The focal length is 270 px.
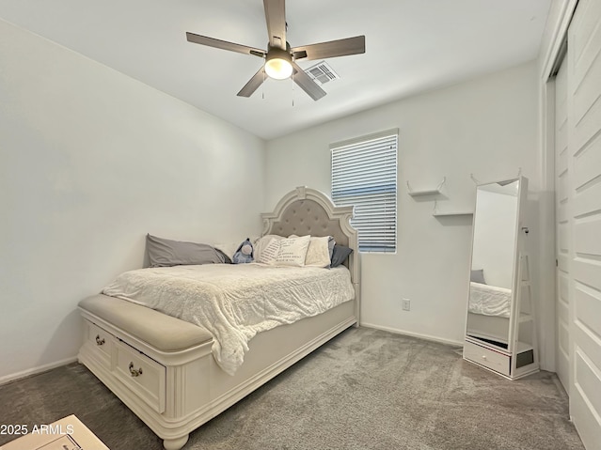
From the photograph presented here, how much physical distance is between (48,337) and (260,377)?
173cm

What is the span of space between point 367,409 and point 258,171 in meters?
3.24

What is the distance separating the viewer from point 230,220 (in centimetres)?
354

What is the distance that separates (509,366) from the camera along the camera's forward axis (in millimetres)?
1940

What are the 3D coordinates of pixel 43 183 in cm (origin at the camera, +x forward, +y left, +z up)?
(206, 198, 32)

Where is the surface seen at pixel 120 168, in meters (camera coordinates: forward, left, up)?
(2.49, 1.68, 0.53)

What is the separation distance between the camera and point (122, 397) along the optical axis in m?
1.58

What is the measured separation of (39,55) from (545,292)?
433cm

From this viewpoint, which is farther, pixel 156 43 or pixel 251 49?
pixel 156 43

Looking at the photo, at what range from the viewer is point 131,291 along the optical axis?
2.04 m

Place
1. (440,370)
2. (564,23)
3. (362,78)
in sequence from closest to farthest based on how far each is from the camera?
(564,23)
(440,370)
(362,78)

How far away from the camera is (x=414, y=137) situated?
2.84 m

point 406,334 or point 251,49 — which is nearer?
point 251,49

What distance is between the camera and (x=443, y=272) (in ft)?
8.59

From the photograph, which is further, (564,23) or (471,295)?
(471,295)

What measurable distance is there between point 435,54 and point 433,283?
6.74 ft

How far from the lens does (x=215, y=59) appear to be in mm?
2273

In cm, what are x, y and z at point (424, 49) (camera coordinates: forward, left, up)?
(215, -100, 141)

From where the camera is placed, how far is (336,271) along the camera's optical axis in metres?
2.78

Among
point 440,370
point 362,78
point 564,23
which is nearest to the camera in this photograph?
point 564,23

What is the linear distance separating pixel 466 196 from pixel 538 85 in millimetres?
1034

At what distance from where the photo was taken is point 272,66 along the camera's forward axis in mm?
1782

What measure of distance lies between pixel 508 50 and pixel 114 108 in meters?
3.42
